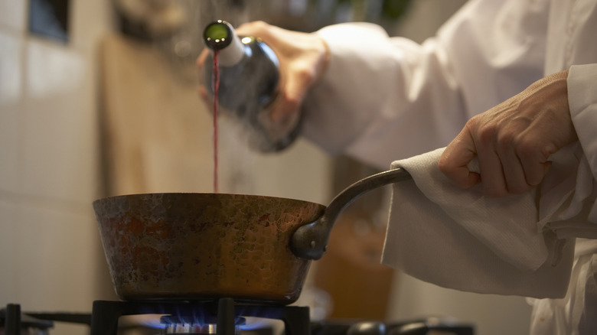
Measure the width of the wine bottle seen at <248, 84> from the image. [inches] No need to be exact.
3
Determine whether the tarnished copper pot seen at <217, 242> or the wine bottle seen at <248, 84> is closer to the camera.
tarnished copper pot
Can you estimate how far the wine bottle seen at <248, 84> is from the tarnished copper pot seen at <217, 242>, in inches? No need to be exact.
10
